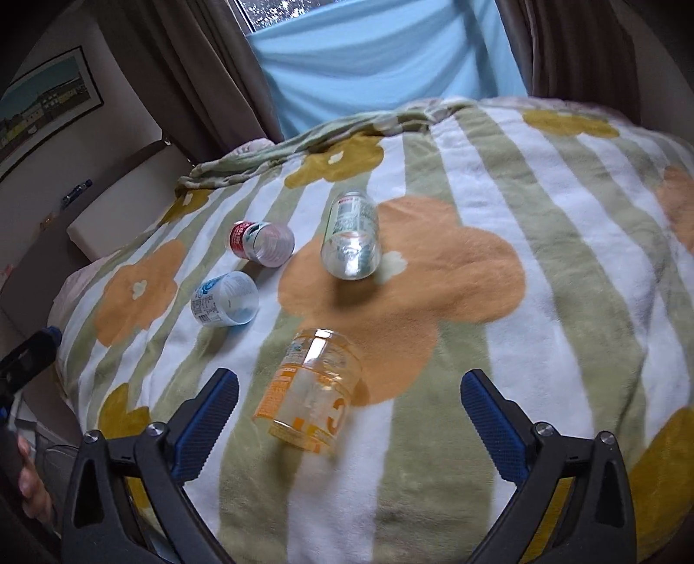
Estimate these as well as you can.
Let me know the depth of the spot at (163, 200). Around 88.0 cm.
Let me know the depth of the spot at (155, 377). Around 28.3 cm.
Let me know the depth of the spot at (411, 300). Around 23.3 cm.
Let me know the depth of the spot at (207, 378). Around 25.1 cm.
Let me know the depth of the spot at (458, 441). Around 13.8 cm.
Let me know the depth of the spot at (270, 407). Around 15.2 cm.
